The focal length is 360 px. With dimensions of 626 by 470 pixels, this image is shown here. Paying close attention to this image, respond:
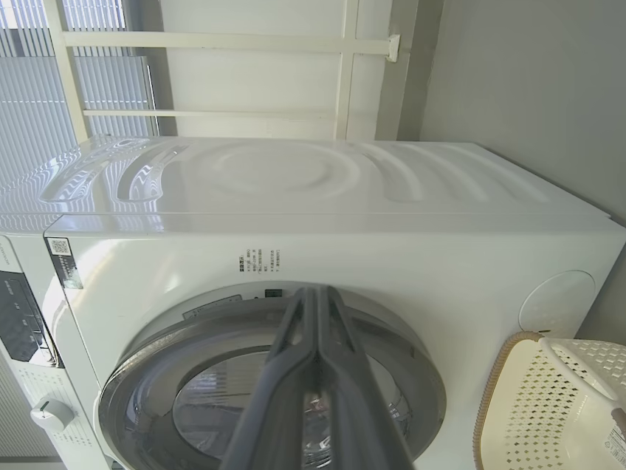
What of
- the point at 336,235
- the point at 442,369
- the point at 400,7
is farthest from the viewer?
the point at 400,7

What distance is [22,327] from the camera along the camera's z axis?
15.75 inches

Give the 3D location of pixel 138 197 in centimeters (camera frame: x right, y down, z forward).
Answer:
(-20.5, -4.4, 41.6)

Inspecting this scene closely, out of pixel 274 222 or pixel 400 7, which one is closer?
pixel 274 222

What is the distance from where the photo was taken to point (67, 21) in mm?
830

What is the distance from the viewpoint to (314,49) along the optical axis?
3.066 feet

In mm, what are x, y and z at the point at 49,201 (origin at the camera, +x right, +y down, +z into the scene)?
(-293, -37, 390)

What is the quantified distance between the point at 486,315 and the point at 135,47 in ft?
3.20

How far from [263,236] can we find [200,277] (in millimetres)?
84

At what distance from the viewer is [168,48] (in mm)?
909

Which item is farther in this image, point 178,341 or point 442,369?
point 442,369

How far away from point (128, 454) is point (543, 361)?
555 mm

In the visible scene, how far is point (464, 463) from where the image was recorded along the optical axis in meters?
0.63

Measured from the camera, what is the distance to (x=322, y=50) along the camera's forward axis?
0.94 meters

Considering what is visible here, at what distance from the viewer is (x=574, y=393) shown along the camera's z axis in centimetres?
50.4

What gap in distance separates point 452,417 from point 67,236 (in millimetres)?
579

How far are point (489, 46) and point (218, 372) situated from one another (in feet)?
2.46

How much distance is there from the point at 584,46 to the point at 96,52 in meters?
1.01

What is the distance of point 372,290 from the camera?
0.41 m

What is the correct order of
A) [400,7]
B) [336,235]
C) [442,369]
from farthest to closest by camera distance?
[400,7]
[442,369]
[336,235]

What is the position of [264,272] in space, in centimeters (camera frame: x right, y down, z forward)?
(-5.3, 4.0, 38.8)

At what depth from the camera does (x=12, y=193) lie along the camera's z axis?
39.9cm

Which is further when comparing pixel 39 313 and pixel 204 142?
pixel 204 142
